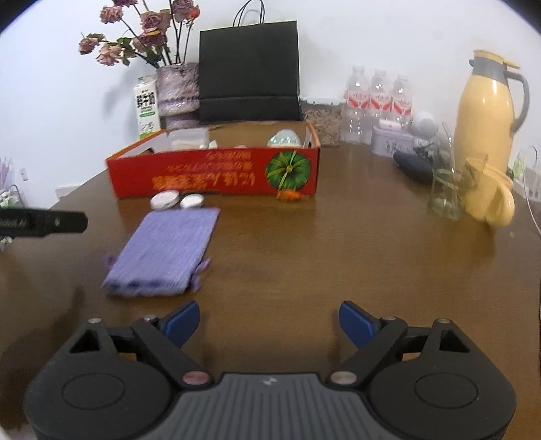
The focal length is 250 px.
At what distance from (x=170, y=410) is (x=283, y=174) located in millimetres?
302

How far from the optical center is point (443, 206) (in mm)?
297

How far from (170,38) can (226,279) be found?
65.8 centimetres

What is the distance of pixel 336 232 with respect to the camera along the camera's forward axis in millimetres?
263

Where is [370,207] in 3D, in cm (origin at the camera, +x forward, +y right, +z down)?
(31.2, 13.1, -4.9)

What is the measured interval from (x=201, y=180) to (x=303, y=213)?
0.476 ft

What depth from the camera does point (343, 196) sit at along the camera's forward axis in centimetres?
33.8

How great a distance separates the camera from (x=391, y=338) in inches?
2.90

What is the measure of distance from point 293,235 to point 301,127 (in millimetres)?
314

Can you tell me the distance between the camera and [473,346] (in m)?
0.06

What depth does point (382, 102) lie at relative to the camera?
0.52 m

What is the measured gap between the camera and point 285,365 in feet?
0.47

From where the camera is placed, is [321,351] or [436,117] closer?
[321,351]

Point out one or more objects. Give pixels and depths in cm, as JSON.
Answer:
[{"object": "pouch", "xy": [166, 252], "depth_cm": 22.4}]

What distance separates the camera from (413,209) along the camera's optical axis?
0.31 metres

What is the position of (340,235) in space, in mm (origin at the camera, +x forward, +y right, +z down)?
(260, 74, -10)

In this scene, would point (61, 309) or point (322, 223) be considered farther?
point (322, 223)

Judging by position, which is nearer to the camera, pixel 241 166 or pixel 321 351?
pixel 321 351
